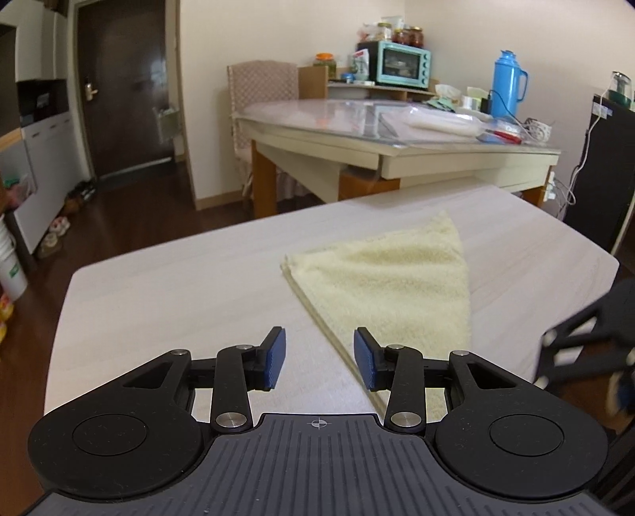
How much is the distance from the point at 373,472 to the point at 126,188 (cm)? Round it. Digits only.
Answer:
301
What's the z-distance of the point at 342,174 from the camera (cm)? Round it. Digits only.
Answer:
53
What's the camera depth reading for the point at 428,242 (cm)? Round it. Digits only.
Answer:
34
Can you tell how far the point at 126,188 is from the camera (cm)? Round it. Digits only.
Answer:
233
